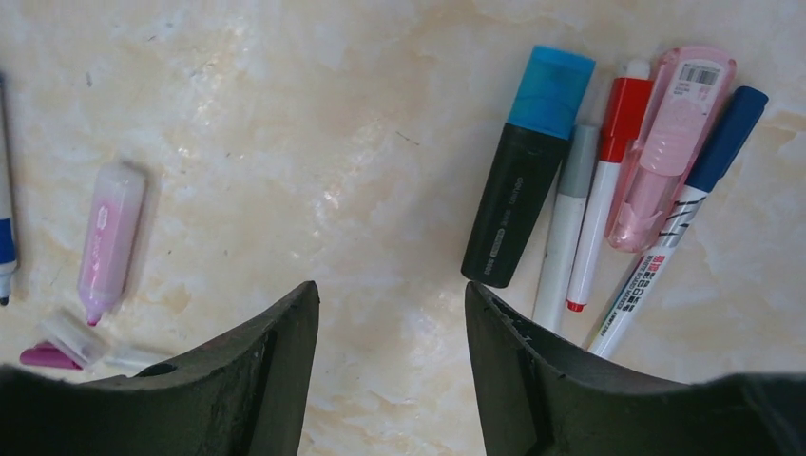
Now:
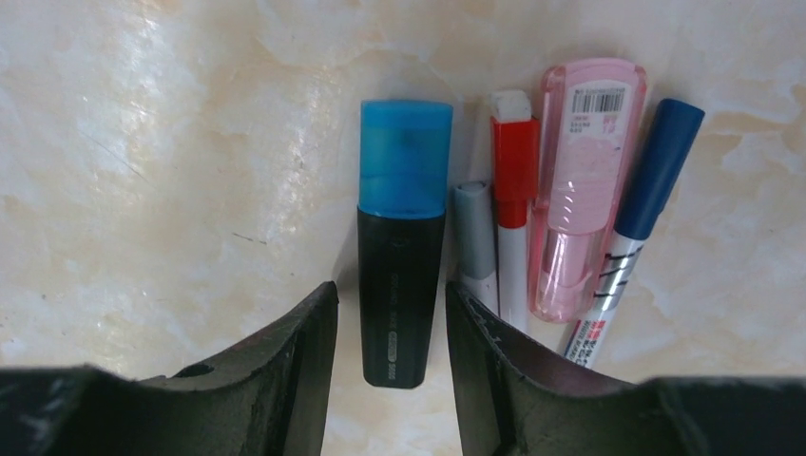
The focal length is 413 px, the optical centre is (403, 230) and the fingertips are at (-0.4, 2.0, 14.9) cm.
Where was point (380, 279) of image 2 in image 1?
[505, 182]
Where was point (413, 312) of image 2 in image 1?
[523, 216]
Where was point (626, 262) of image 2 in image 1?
[690, 208]
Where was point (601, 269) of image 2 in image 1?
[669, 213]
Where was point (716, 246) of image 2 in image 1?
[763, 220]
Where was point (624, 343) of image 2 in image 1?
[676, 291]
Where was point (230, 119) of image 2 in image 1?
[427, 44]
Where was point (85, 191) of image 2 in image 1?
[300, 76]
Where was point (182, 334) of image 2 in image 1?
[321, 209]
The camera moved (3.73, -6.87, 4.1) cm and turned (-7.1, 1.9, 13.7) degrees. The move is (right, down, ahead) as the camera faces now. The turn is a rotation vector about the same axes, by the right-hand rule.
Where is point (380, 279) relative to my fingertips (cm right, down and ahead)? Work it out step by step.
Same point in image 1: (505, 182)
Lens distortion: small
Without the rotation = (505, 182) rotated by (7.1, -1.9, -13.7) degrees = (472, 108)
Shift in y = 108 - 279 = -171 px
Pixels from centre = 108 - 230 = -122 px
Depth = (focal length * move down - pixels from centre * move ahead) / shift = (413 * (-6.87) - (-122) * 4.1) / (-171) = (-2837.31 - (-500.2)) / (-171) = -2337.11 / (-171) = 13.7 cm
Right of the camera = (x - centre x) * depth / focal length = (380 - 403) * 13.7 / 413 = -0.8 cm
Down from the camera = (y - centre y) * depth / focal length = (279 - 230) * 13.7 / 413 = 1.6 cm
Offset = (right, down, depth) - fingertips = (-0.8, 1.6, 13.7) - (-0.4, 2.0, 14.9) = (-0.4, -0.4, -1.2) cm
Between the fingers? maybe
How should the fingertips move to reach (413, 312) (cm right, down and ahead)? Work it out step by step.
Same point in image 1: (523, 216)
Lens distortion: small
Without the rotation = (523, 216) rotated by (7.1, -1.9, -13.7) degrees = (497, 138)
Shift in y = 138 - 312 = -174 px
Pixels from centre = 138 - 230 = -92 px
Depth = (focal length * move down - pixels from centre * move ahead) / shift = (413 * (-6.87) - (-92) * 4.1) / (-174) = (-2837.31 - (-377.2)) / (-174) = -2460.11 / (-174) = 14.1 cm
Right of the camera = (x - centre x) * depth / focal length = (413 - 403) * 14.1 / 413 = 0.3 cm
Down from the camera = (y - centre y) * depth / focal length = (312 - 230) * 14.1 / 413 = 2.8 cm
Offset = (right, down, depth) - fingertips = (0.3, 2.8, 14.1) - (-0.4, 2.0, 14.9) = (0.7, 0.8, -0.8) cm
Between the fingers? yes
